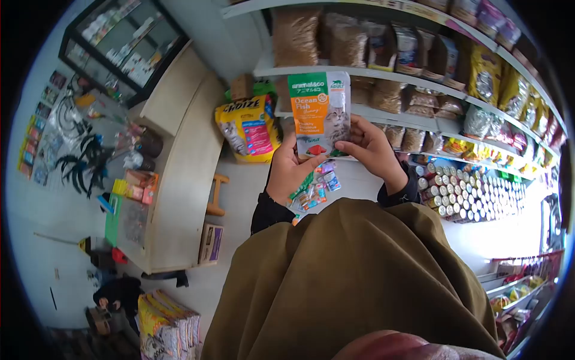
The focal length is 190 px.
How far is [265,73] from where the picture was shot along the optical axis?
60.4 cm

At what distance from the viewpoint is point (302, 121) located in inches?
11.11

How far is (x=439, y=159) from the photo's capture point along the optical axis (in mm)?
1021

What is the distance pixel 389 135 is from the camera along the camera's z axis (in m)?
0.903

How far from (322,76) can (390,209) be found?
26.3cm

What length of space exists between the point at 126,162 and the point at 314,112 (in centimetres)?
97.3

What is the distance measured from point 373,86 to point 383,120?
7.57 inches

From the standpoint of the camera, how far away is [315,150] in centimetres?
31.4

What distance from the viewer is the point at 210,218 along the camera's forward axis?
1256 millimetres

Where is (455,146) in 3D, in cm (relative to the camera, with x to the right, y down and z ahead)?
(101.0, -24.1, 77.6)

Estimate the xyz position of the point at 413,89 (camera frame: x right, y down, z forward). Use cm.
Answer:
(57.2, -44.6, 63.6)

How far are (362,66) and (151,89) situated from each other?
35.94 inches

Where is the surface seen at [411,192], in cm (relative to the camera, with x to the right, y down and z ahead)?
(21.8, 1.3, 28.1)

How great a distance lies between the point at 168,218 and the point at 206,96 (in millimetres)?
812

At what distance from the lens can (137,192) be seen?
713 mm

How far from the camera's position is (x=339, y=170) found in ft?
4.400

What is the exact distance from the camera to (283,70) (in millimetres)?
585

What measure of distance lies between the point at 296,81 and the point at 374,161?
17.6 centimetres
